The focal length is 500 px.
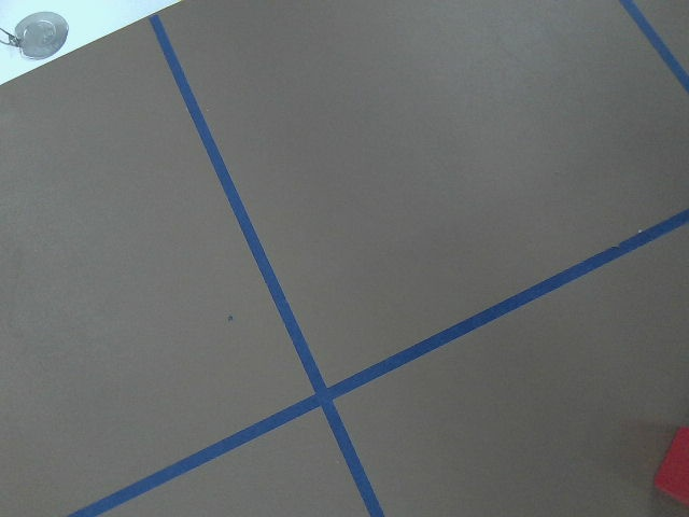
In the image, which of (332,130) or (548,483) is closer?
(548,483)

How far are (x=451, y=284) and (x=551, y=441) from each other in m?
0.141

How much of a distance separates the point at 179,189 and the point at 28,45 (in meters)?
0.293

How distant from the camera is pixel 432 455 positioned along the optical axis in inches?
15.26

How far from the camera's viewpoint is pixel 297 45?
47.4 cm

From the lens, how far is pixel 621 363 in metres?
0.393

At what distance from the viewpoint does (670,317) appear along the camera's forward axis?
0.398 metres

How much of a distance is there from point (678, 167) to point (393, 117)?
24.7cm

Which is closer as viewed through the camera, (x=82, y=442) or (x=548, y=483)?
(x=548, y=483)

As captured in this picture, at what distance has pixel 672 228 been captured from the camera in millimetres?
412

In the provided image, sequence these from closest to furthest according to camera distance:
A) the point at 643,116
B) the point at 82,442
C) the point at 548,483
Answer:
1. the point at 548,483
2. the point at 82,442
3. the point at 643,116

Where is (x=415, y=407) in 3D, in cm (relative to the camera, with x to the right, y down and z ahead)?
(5.6, 11.7, 39.6)

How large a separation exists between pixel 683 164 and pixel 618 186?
59mm

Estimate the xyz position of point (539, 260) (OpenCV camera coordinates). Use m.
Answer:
(0.162, 0.000, 0.415)

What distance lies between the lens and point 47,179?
46.1 cm

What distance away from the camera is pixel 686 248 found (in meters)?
0.408

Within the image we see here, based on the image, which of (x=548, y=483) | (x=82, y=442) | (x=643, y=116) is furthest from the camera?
(x=643, y=116)

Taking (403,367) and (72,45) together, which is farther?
(72,45)

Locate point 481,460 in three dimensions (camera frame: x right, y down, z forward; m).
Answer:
(0.106, 0.154, 0.384)

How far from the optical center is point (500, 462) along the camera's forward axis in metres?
0.383

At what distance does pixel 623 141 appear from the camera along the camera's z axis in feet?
1.417

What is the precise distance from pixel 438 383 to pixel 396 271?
0.317 feet

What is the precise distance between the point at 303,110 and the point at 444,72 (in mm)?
134
